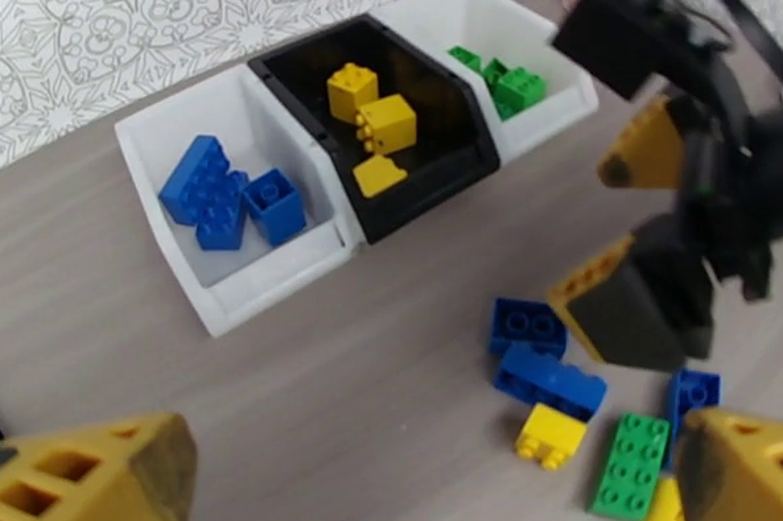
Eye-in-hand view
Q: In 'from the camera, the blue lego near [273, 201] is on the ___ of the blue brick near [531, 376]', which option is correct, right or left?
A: left
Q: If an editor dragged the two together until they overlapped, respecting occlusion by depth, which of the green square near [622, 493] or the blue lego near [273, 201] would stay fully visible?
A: the green square
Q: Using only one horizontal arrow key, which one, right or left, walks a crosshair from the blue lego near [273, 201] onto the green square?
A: right
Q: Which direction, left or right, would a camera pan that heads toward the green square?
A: right
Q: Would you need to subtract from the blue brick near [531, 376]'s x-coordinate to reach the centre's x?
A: yes
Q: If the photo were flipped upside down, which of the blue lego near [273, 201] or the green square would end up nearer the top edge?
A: the green square
